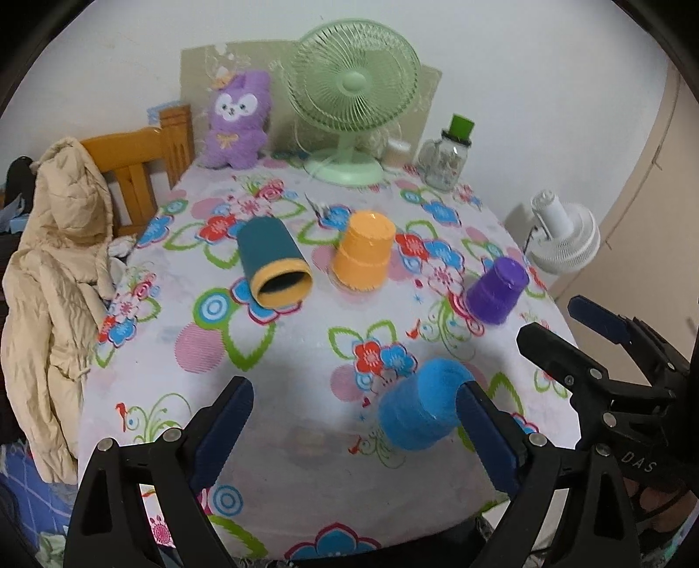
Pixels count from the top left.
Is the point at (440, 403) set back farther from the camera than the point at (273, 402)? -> nope
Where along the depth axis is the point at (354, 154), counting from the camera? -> roughly 21.9 inches
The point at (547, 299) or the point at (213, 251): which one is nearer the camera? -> the point at (213, 251)
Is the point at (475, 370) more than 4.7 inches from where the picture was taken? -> yep
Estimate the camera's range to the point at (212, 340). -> roughly 9.9 inches
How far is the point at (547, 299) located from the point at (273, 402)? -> roughly 19.1 inches
